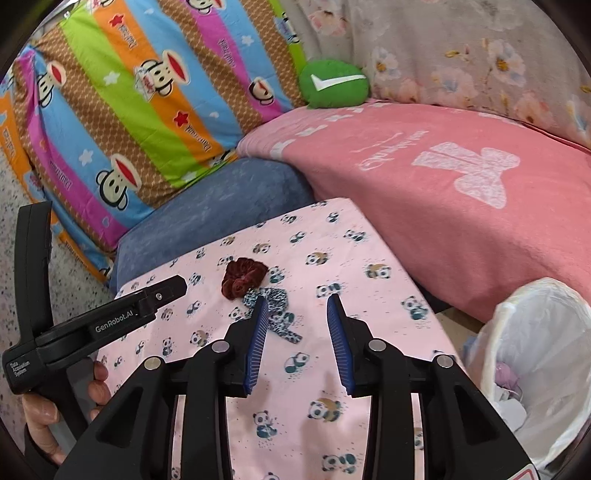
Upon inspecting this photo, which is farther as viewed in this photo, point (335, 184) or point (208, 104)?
point (208, 104)

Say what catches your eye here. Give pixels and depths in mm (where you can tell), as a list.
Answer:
- maroon scrunchie (242, 281): 330 mm
- bag-lined trash bin (536, 314)
- leopard-print scrunchie (275, 314): 307 mm

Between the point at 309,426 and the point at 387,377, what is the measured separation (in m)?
0.189

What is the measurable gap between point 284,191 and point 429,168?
0.452 meters

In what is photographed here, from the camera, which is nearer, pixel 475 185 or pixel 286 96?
pixel 475 185

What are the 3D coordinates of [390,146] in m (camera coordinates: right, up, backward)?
(0.228, 0.250, -0.485)

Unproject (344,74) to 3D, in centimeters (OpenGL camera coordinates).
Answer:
(23.1, 84.8, -86.2)

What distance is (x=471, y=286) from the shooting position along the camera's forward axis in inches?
12.65

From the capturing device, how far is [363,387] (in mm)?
66

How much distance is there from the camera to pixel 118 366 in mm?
304

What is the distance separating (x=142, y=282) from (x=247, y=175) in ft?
1.578

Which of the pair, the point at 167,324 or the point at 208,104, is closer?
the point at 167,324

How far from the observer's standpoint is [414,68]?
0.630 metres

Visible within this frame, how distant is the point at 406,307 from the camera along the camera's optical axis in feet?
0.828

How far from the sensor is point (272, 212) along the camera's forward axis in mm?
710

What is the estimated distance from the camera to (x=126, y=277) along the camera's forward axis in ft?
1.749

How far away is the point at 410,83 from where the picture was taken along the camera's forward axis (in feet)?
2.331

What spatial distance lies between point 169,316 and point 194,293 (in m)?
0.068
